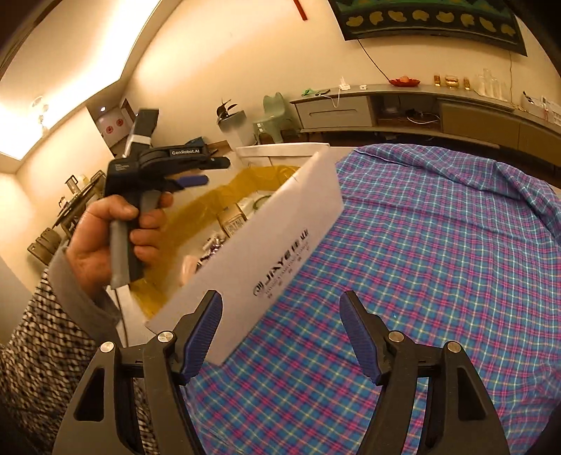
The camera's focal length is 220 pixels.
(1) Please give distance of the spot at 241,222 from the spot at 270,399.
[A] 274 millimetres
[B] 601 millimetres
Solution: A
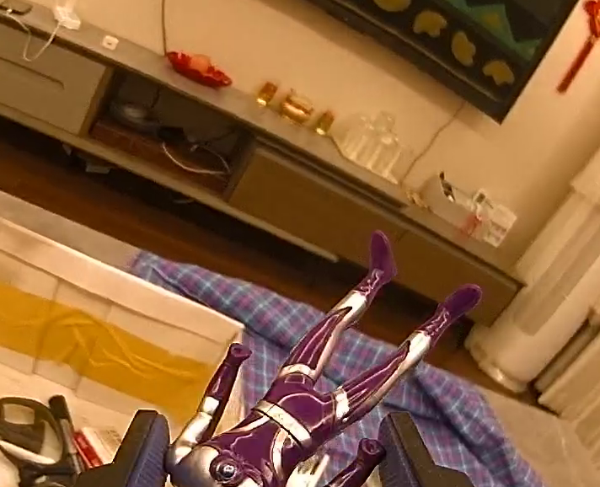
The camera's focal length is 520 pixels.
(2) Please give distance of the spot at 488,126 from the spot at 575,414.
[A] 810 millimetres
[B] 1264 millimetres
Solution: B
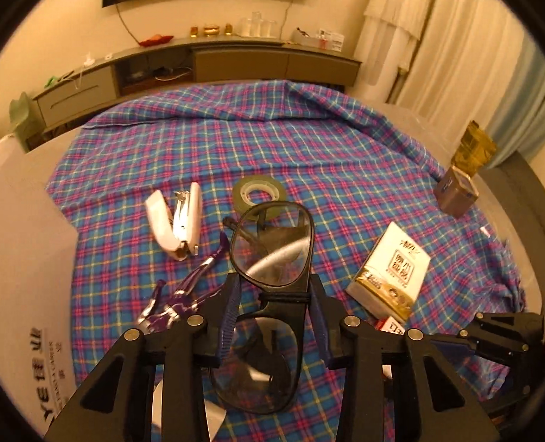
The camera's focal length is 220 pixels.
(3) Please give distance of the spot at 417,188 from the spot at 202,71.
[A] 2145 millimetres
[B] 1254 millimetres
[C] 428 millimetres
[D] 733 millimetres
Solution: B
